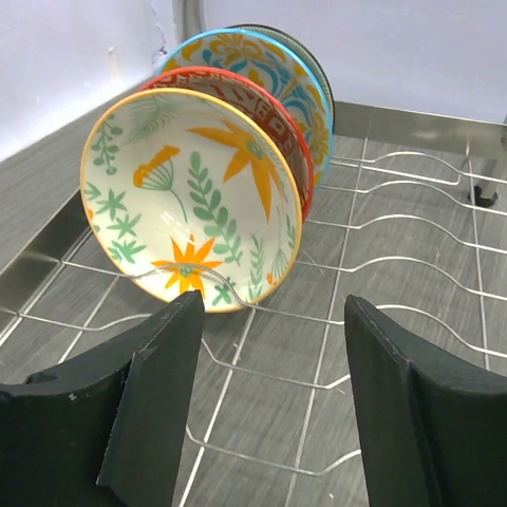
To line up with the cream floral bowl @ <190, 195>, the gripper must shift left.
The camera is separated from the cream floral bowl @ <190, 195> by 24cm.
